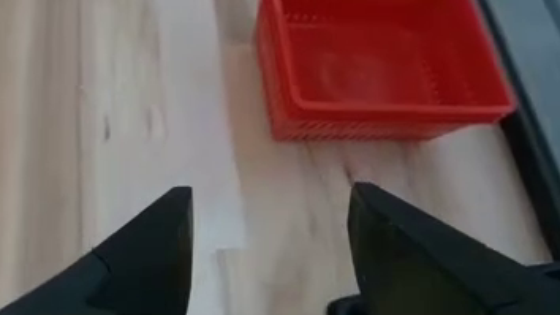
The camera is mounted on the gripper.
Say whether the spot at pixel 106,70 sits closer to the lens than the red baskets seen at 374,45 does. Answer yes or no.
Yes
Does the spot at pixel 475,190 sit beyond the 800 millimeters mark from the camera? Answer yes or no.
No
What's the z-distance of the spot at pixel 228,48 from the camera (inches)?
14.6 inches
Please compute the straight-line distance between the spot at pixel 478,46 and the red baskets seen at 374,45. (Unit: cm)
7.6 centimeters
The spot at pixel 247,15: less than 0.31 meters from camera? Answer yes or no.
No
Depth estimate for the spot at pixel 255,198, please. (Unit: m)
0.331 meters
